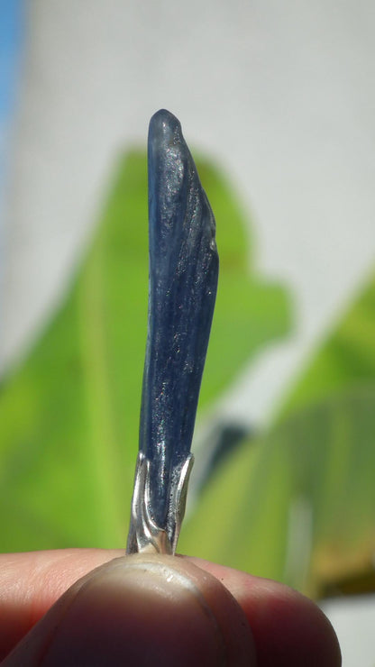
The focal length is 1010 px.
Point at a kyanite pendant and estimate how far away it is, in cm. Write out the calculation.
Position in the image: (170, 336)
Opposite edges: (160, 549), (174, 116)
Size in pixels = √((174 − 160)² + (549 − 116)²) = 433 px
True size ≈ 3.6 cm
Depth = focal length × true size ÷ size in pixels = 1010 × 3.6 ÷ 433 = 8.4 cm
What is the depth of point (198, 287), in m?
0.085
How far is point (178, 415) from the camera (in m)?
0.084
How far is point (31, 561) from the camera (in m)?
0.101
